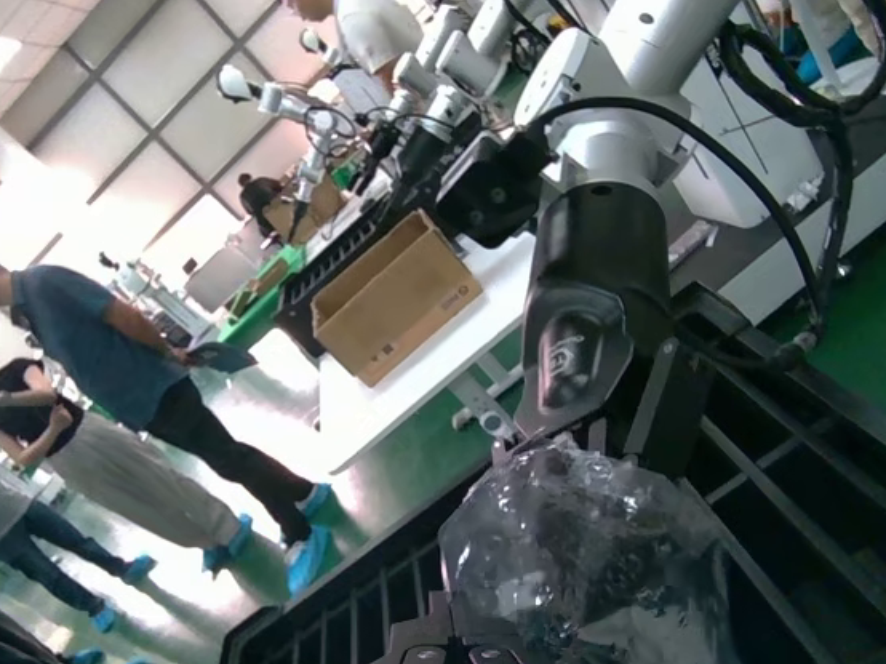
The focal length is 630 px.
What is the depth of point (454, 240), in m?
1.513
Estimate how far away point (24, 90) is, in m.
5.640
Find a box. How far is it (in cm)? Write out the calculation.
Pixel: (402, 292)
Endpoints: (330, 352), (451, 248)
Span in pixels = √((451 - 330)² + (352 - 248)²) = 160 px
Physical span ≈ 29.9 cm
Distance = focal length × physical span / span in pixels = 630 × 29.9 / 160 = 117.7 cm
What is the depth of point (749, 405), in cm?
44.7
